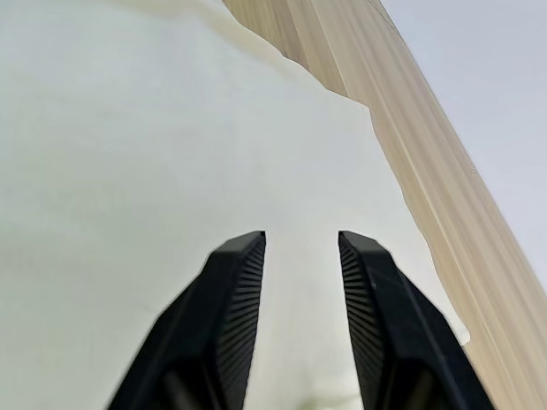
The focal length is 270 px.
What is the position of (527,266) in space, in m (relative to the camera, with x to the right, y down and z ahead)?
(0.526, 0.127, 0.534)

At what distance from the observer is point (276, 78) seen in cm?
29.5

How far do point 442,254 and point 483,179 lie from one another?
389 millimetres

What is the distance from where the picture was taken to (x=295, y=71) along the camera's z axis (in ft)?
1.105

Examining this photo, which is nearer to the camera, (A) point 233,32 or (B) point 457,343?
(B) point 457,343

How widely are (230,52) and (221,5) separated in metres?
0.079

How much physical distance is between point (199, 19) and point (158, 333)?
27.9 cm

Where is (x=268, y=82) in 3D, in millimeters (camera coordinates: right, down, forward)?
(-5, -123, 278)

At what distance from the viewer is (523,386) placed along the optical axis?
0.333m

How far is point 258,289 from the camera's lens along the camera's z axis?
81 millimetres

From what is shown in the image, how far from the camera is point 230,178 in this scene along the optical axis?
0.179 metres

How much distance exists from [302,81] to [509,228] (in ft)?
1.850

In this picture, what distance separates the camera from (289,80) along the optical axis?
313mm

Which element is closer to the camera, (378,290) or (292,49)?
(378,290)

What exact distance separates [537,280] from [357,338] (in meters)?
0.693

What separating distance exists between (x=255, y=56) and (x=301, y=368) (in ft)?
0.937

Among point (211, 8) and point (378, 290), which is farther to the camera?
point (211, 8)

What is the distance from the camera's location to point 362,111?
16.94 inches

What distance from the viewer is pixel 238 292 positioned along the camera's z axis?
0.211 ft

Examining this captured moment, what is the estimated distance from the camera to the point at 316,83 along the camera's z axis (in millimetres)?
362

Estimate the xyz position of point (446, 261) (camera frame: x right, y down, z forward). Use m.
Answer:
(0.236, 0.078, 0.358)
